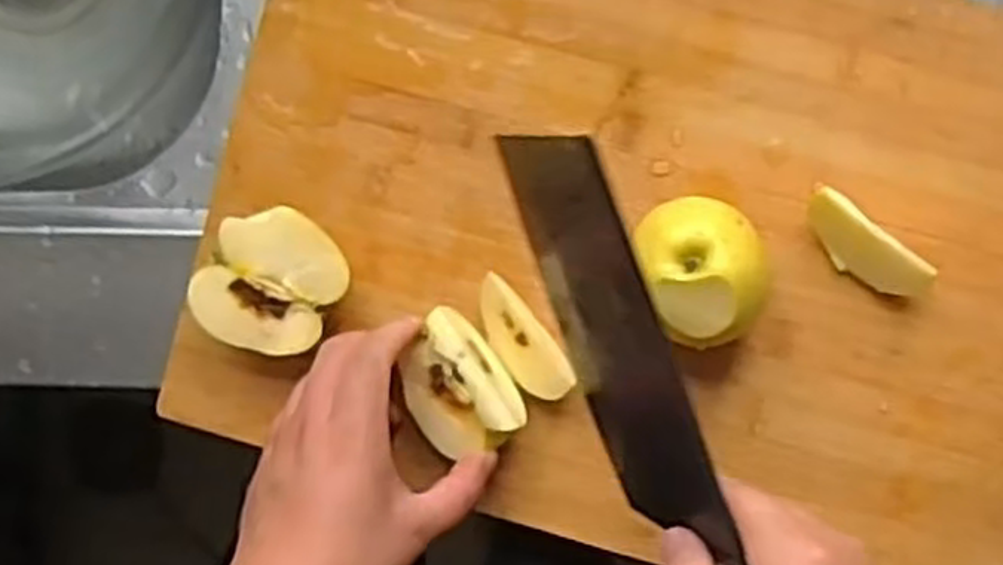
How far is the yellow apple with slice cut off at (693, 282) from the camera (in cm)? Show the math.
Edge pixels: (700, 196), (700, 350)
Actual size: about 6.9 cm
Size in the image = 350 - 196 = 154 px
Focal length: about 1090 px
Distance from the camera = focal length * actual size / size in the image = 1090 * 6.9 / 154 = 48.8 cm
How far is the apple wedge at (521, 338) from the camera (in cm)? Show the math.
Edge pixels: (483, 279), (565, 400)
Actual size: about 6.9 cm
Size in the image = sqrt((565 - 483)^2 + (400 - 279)^2) = 146 px
Distance from the camera = focal length * actual size / size in the image = 1090 * 6.9 / 146 = 51.5 cm
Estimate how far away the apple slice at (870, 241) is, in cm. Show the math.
Edge pixels: (808, 204), (924, 297)
Actual size: about 6.8 cm
Size in the image = sqrt((924 - 808)^2 + (297 - 204)^2) = 149 px
Distance from the camera = focal length * actual size / size in the image = 1090 * 6.8 / 149 = 49.7 cm
